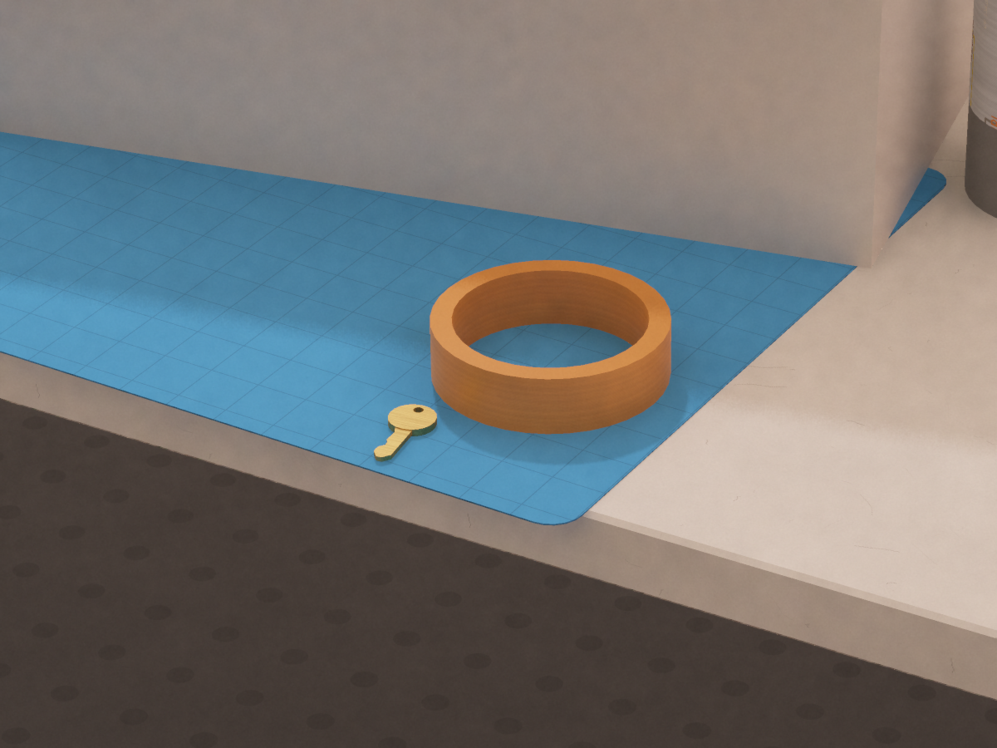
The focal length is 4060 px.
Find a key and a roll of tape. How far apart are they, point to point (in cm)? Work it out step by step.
Key: pixel (405, 428), depth ≈ 153.0 cm
Roll of tape: pixel (555, 387), depth ≈ 152.1 cm
Difference in the image plane ≈ 5.8 cm
Depth difference = 153.0 - 152.1 = 0.9 cm
Straight-line distance = √(difference in the image plane² + depth difference²) = √(5.8² + 0.9²) = 5.9 cm
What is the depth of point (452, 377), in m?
1.541
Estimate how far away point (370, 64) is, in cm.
167.4
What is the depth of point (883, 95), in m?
1.610
